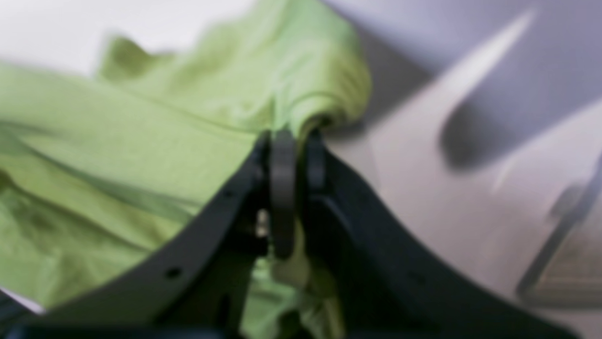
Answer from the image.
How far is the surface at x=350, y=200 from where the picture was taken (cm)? 8.1
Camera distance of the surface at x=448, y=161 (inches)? 6.8
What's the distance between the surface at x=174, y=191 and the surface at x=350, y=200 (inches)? 5.0
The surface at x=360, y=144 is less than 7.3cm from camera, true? nope
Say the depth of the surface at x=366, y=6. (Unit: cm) 17.5
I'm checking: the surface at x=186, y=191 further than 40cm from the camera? nope
